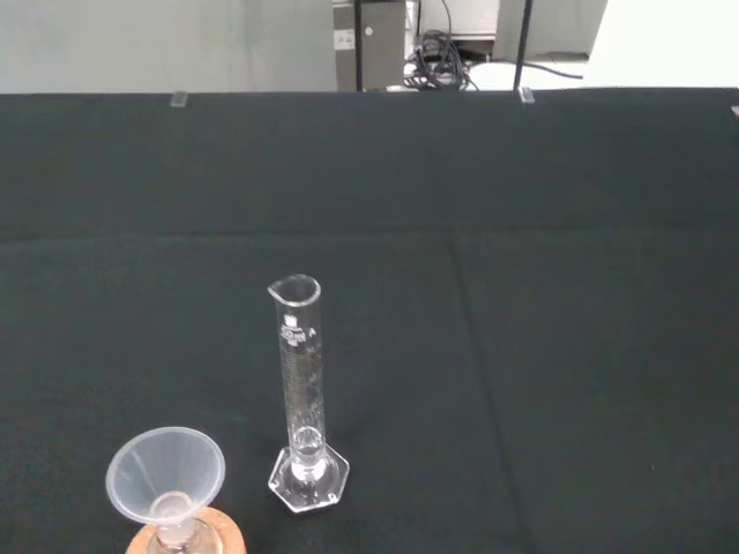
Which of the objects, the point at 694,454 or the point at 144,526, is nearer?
the point at 144,526

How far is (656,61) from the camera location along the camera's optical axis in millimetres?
2000

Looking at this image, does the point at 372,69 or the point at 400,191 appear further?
the point at 372,69

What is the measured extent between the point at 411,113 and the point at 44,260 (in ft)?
1.672

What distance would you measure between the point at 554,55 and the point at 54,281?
232.1cm

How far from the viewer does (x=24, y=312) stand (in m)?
0.672

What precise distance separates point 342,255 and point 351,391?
0.607ft

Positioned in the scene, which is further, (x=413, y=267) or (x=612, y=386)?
(x=413, y=267)

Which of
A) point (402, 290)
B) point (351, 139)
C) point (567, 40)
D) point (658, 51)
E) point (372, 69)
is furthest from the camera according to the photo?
point (567, 40)

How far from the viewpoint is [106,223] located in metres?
0.777

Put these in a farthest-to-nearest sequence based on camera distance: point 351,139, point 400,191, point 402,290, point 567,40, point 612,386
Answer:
point 567,40 → point 351,139 → point 400,191 → point 402,290 → point 612,386

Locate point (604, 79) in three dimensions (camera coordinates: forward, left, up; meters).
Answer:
(2.243, -0.732, 0.629)

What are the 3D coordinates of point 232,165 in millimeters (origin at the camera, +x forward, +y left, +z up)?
(870, 172, 139)

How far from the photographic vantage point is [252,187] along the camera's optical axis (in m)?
0.835

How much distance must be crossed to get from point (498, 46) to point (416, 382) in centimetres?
234.2

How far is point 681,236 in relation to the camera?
0.783 m

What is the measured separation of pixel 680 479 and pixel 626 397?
0.083 meters

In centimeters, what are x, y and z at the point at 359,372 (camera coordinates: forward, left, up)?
(62.4, 1.1, -8.4)

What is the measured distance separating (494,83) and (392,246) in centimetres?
196.6

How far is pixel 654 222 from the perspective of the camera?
0.802 metres

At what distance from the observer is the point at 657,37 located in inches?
77.92

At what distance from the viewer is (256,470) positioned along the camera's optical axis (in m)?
0.548

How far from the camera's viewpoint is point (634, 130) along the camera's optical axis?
0.956 m
